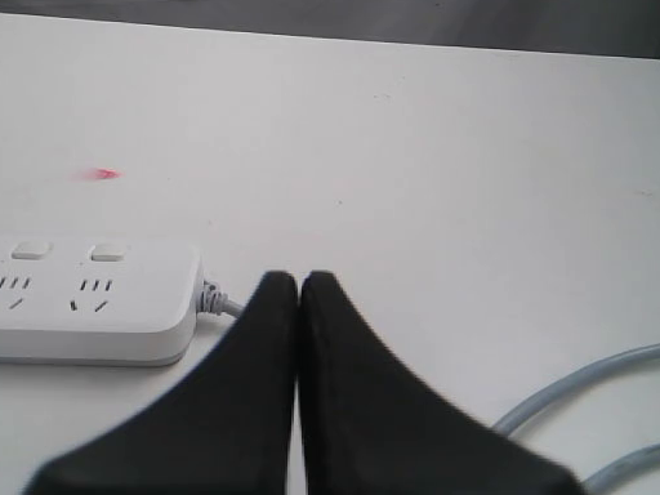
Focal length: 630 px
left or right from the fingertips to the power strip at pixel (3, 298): left
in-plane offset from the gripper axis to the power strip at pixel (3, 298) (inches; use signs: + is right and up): [-5.5, -3.7]
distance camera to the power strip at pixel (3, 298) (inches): 12.4
